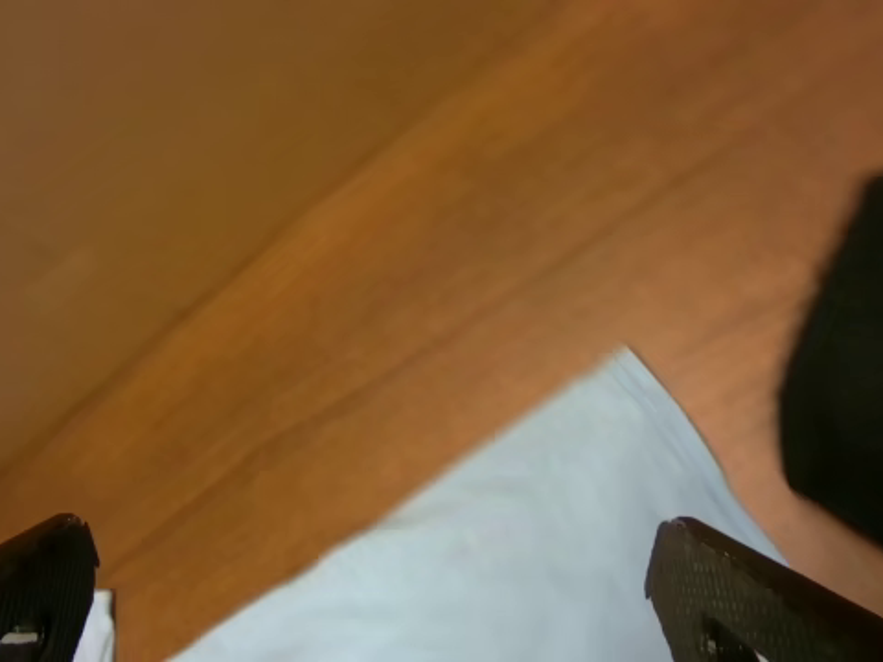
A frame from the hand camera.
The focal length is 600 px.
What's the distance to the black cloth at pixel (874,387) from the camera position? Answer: approximately 26cm
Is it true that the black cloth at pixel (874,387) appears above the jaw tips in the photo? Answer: yes
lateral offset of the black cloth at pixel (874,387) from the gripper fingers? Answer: 22cm right
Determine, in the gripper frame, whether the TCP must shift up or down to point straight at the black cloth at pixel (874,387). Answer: down
